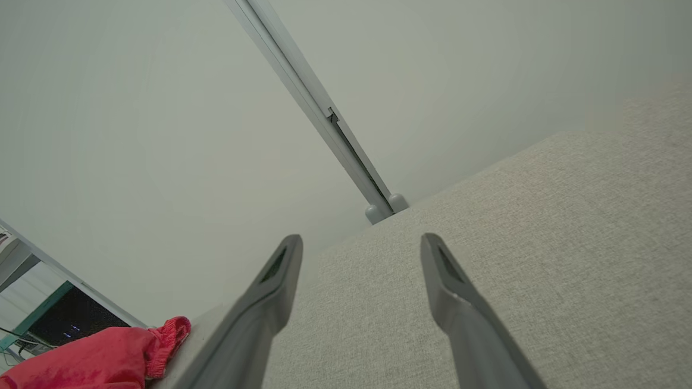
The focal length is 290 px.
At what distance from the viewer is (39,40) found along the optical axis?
2.121ft

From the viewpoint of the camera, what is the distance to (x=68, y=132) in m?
0.743

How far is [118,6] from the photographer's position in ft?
2.010

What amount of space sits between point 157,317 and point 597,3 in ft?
4.947

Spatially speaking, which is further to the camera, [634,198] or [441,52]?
[441,52]

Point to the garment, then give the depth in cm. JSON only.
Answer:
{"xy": [83, 373], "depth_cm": 35.5}

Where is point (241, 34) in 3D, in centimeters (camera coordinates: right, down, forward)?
(-21.3, -32.6, 62.8)

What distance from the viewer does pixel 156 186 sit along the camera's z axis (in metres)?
0.797

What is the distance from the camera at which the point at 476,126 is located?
668 millimetres

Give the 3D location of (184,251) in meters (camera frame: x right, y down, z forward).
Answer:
(-0.494, 0.177, 0.894)

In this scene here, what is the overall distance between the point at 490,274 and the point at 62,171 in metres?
1.053

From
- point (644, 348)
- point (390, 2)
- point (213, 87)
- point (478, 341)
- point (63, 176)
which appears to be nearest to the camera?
point (478, 341)

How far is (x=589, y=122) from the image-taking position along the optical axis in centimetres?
34.5

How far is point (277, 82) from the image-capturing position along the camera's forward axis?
0.664m

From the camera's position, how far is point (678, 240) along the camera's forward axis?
17.3cm

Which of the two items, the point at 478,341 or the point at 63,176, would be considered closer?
the point at 478,341

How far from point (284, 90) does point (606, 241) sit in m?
0.628

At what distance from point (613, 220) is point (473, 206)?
0.439 feet
